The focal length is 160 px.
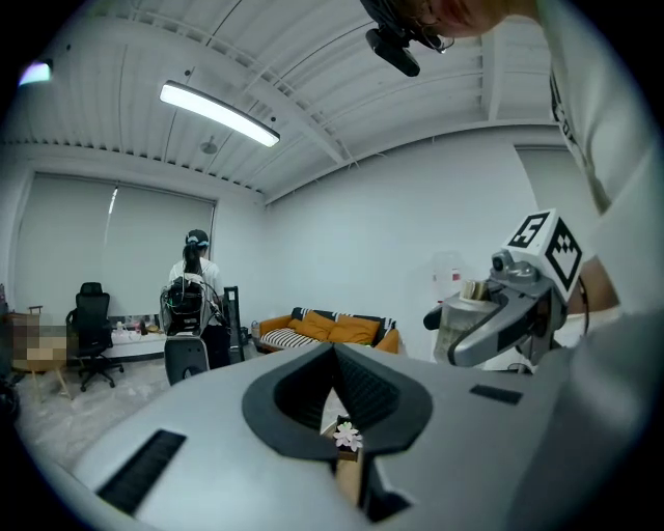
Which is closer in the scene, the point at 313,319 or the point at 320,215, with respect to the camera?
the point at 313,319

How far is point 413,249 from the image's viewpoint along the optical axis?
1654mm

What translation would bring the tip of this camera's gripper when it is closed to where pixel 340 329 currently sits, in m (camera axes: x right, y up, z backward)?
(0.104, -0.729, -1.728)

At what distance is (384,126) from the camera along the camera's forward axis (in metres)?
1.52

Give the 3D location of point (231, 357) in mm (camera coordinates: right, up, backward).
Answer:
(-1280, -1181, -1645)

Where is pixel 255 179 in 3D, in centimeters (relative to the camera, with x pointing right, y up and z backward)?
(-143.5, 162.3, -258.3)

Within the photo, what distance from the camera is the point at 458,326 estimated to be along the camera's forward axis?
0.378ft

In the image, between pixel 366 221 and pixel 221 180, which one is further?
pixel 221 180

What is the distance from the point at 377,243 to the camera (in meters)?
1.91

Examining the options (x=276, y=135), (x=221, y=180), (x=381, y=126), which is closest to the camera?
(x=276, y=135)

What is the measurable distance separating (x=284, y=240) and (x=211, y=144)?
194.8cm

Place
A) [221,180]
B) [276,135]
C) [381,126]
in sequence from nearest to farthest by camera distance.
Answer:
[276,135], [381,126], [221,180]

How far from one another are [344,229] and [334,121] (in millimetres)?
1406

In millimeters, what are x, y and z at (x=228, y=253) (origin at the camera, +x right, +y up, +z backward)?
(-1894, 221, -2584)

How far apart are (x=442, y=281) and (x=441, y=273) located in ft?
0.25

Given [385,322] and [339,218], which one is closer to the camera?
[385,322]

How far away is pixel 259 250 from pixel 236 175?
1523mm

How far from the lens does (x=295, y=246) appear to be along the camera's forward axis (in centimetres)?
272.6

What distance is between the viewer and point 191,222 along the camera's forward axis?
217.4cm

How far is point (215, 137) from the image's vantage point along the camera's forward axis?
141.3cm

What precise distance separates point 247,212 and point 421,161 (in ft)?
10.30

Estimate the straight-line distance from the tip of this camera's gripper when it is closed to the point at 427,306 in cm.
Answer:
181.5

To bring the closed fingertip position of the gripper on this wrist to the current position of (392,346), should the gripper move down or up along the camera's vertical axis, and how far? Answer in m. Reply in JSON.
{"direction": "down", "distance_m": 0.800}

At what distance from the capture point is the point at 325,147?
5.564ft

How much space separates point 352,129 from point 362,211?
1.09m

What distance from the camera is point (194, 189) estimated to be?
2033mm

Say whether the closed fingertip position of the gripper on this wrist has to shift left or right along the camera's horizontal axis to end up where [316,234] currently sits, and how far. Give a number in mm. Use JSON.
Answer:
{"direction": "left", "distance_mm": 242}
